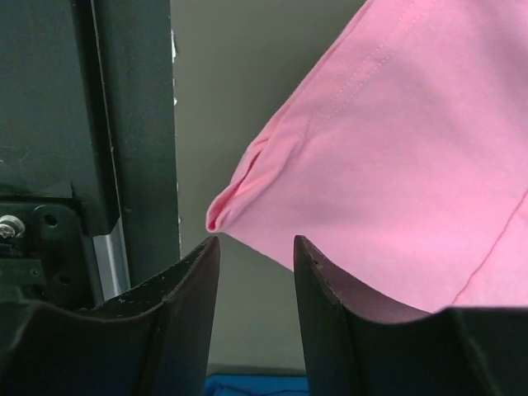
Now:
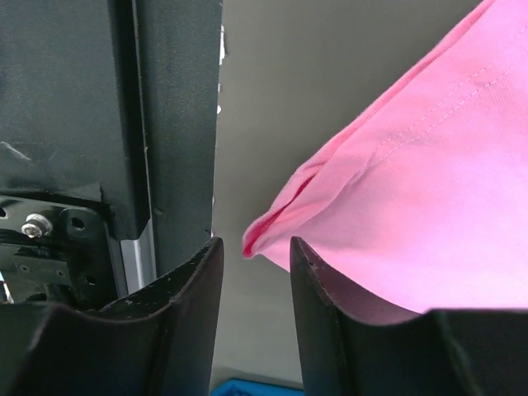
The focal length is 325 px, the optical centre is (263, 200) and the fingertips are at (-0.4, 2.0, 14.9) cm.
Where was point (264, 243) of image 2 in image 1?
[226, 216]
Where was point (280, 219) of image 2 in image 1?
[238, 192]
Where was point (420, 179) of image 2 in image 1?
[348, 145]
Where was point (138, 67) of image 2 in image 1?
[101, 74]
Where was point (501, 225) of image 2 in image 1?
[421, 181]
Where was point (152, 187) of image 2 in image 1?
[119, 185]
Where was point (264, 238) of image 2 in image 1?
[226, 211]
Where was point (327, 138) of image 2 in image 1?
[268, 117]
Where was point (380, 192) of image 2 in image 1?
[318, 161]
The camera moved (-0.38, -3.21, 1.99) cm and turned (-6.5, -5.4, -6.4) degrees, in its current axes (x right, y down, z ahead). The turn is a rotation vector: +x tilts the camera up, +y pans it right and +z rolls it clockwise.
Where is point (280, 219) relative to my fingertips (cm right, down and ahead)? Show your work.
In image 1: (238, 192)
Lens distortion: small
With the camera's turn undone = (238, 192) rotated by (6.5, 5.4, 6.4) degrees = (272, 154)
Parallax in y = 154 − 219 = -65 px
Pixels from centre = 154 − 200 = -46 px
Depth = (focal length × move down − pixels from centre × move ahead) ÷ parallax = (325 × (-3.21) − (-46) × 1.99) ÷ (-65) = (-1043.25 − (-91.54)) ÷ (-65) = -951.71 ÷ (-65) = 14.6 cm
Right of the camera = (x − centre x) × depth ÷ focal length = (280 − 263) × 14.6 ÷ 325 = 0.8 cm
Down from the camera = (y − centre y) × depth ÷ focal length = (219 − 200) × 14.6 ÷ 325 = 0.9 cm
From the fingertips = (right, down, depth) − fingertips = (0.8, 0.9, 14.6) − (-0.4, 2.0, 14.9) = (1.2, -1.1, -0.3) cm
Between the fingers? maybe
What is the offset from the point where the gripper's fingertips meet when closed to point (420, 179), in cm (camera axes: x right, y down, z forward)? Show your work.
In image 1: (348, 145)
Lens distortion: small
With the camera's turn undone = (348, 145) rotated by (6.5, 5.4, 6.4) degrees = (392, 116)
Parallax in y = 116 − 179 = -63 px
Pixels from centre = 116 − 200 = -84 px
Depth = (focal length × move down − pixels from centre × move ahead) ÷ parallax = (325 × (-3.21) − (-84) × 1.99) ÷ (-63) = (-1043.25 − (-167.16)) ÷ (-63) = -876.09 ÷ (-63) = 13.9 cm
Right of the camera = (x − centre x) × depth ÷ focal length = (420 − 263) × 13.9 ÷ 325 = 6.7 cm
Down from the camera = (y − centre y) × depth ÷ focal length = (179 − 200) × 13.9 ÷ 325 = -0.9 cm
From the fingertips = (right, down, depth) − fingertips = (6.7, -0.9, 13.9) − (-0.4, 2.0, 14.9) = (7.1, -2.9, -1.0) cm
Between the fingers? no
